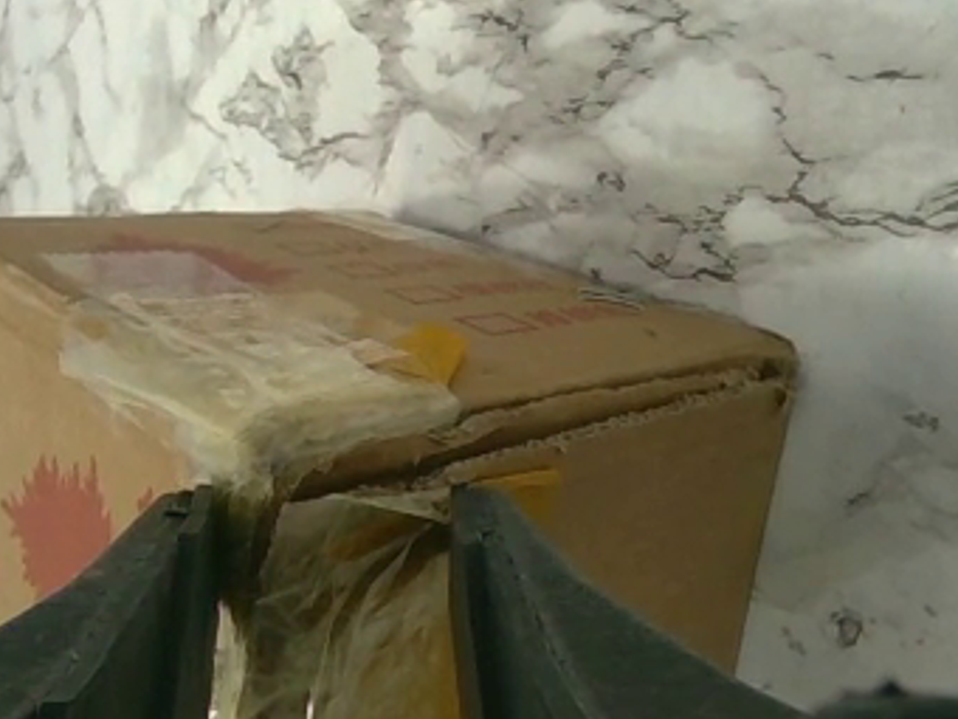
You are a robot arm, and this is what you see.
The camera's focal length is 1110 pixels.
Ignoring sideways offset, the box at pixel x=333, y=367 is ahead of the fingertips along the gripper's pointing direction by 2 centimeters.
